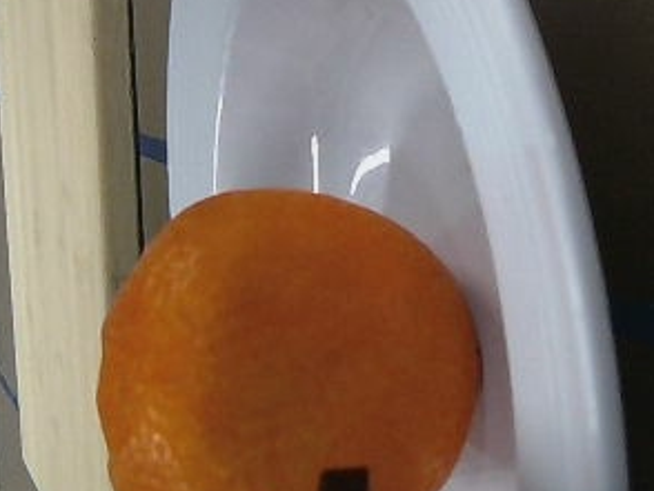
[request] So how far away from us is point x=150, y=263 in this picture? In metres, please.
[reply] 0.177
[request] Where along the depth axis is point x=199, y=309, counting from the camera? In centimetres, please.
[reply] 16.3
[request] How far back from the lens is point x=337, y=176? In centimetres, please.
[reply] 24.6
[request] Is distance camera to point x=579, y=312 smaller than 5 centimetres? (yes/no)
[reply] no
